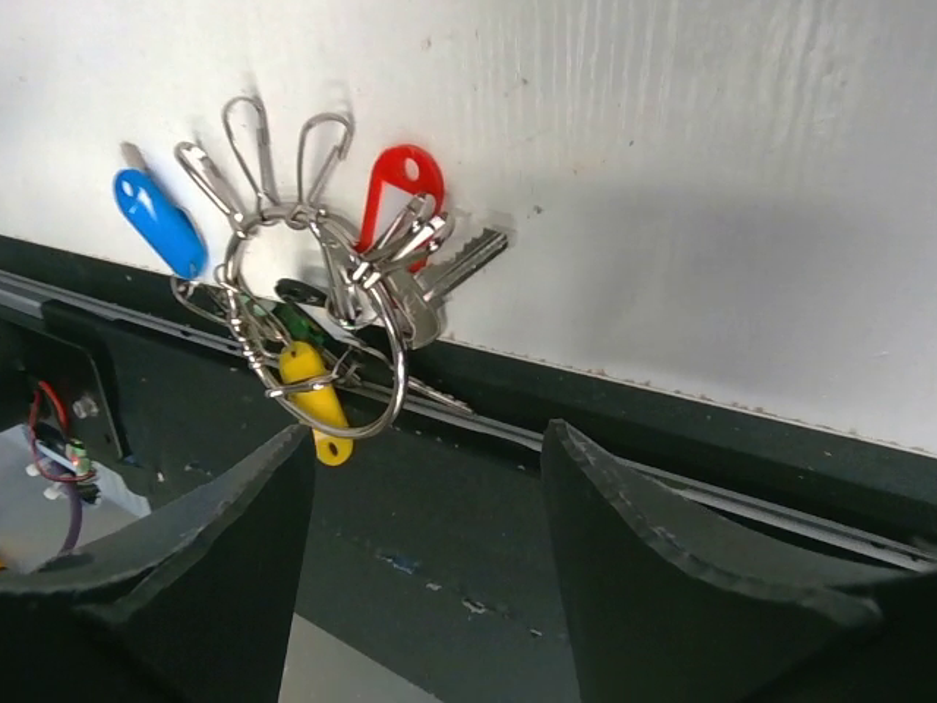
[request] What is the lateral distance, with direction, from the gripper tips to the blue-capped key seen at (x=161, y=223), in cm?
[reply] For the blue-capped key seen at (x=161, y=223): 9.8 centimeters left.
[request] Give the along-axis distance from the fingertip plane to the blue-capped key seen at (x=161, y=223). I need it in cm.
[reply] Still 10.3 centimeters.
